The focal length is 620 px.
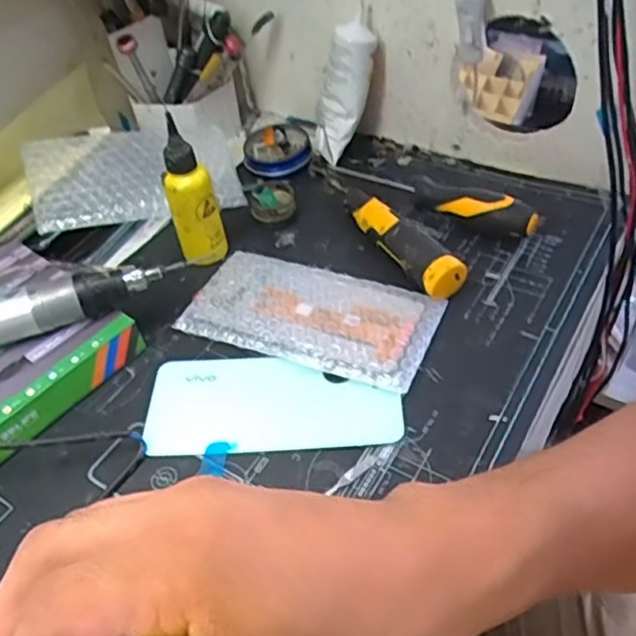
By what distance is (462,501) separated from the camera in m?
0.23

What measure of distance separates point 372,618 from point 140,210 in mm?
402

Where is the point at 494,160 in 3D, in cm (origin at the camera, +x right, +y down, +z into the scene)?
(15.3, -13.7, 54.0)

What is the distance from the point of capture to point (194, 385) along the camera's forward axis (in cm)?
41.8

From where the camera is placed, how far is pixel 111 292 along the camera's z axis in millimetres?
409

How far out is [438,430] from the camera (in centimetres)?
37.5

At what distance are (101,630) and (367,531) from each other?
3.29 inches

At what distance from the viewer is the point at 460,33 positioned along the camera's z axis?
1.537 feet

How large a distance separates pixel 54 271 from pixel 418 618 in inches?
14.57

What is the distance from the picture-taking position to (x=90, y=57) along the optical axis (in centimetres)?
55.3

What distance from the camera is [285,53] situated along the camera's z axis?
0.58 meters

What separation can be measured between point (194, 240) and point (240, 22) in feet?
0.80

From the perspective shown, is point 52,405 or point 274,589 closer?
point 274,589

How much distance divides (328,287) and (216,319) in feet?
0.28

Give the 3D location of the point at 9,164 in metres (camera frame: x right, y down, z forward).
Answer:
(-0.258, -0.128, 0.521)

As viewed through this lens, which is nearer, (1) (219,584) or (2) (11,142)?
(1) (219,584)

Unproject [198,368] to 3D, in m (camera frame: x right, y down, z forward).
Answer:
(-0.080, 0.034, 0.420)

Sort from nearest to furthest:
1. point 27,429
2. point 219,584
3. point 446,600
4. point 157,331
1. point 219,584
2. point 446,600
3. point 27,429
4. point 157,331

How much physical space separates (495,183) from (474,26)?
0.434 ft

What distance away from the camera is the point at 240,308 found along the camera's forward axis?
0.45 meters

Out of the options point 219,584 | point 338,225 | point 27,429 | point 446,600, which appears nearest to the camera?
point 219,584

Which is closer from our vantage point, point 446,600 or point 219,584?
point 219,584

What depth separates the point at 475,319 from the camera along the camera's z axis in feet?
1.42
